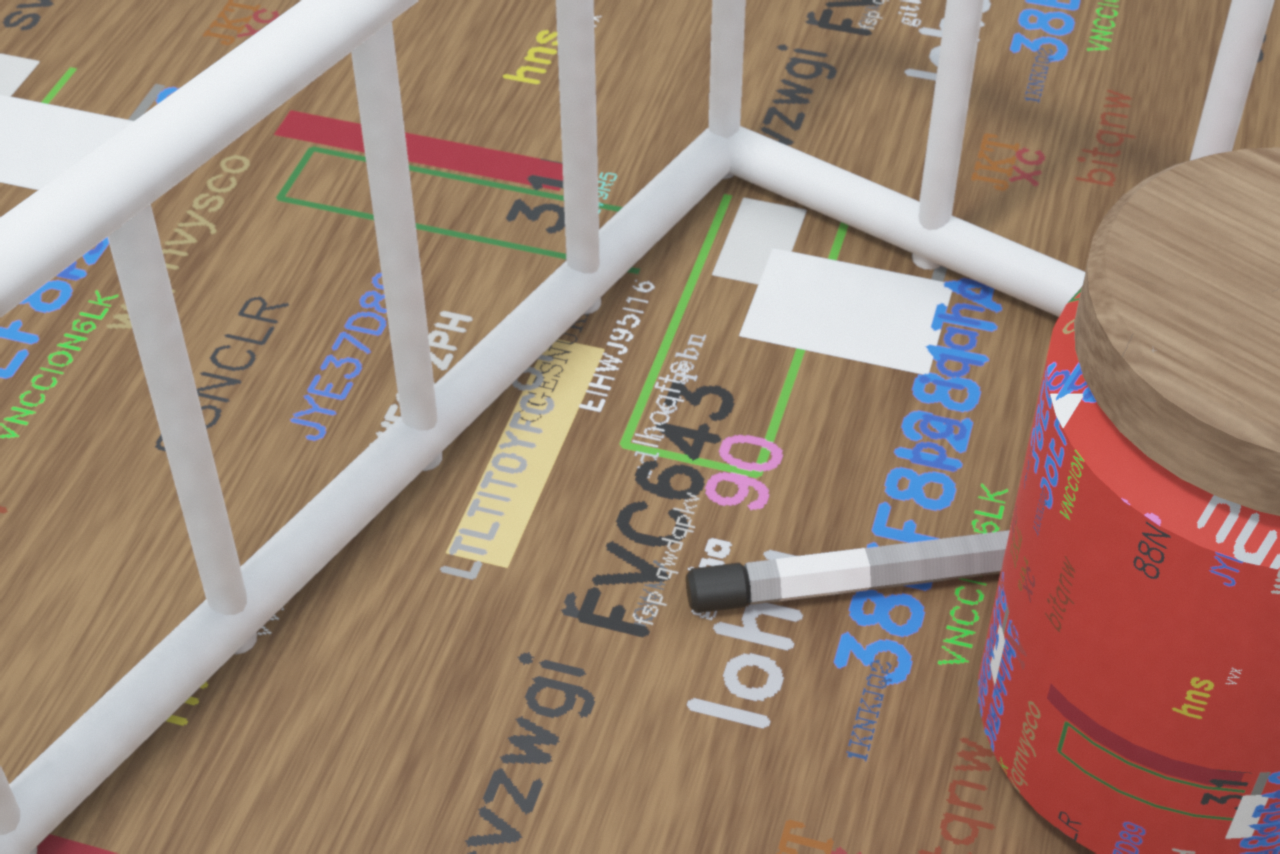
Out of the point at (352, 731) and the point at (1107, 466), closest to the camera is the point at (1107, 466).
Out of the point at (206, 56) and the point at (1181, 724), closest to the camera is the point at (1181, 724).
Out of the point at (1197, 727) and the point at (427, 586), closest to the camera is the point at (1197, 727).
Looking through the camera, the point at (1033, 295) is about 39 centimetres away.
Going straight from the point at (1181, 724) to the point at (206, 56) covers 29 centimetres.
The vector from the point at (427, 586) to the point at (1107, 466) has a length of 14 centimetres.
